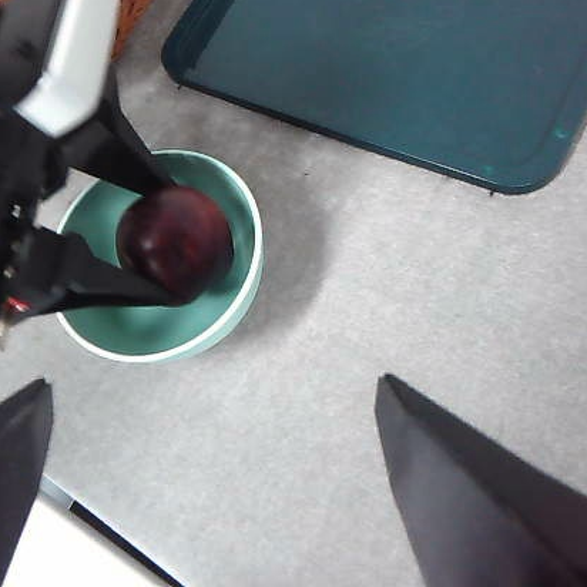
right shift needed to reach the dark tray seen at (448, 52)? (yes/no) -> yes
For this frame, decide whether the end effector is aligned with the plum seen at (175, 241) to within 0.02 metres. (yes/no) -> no
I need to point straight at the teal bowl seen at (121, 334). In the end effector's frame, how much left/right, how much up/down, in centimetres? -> 5.1 centimetres to the left; 10.1 centimetres down
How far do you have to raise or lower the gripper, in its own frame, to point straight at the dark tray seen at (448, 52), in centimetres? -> 3.9 centimetres up
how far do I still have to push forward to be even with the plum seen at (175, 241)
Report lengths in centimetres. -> about 17.8 centimetres
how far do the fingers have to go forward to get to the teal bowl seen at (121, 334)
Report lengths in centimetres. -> about 20.5 centimetres
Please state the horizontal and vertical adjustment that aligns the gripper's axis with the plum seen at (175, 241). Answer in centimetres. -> 1.8 centimetres to the left; 3.6 centimetres down
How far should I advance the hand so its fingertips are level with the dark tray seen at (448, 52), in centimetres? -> about 29.7 centimetres
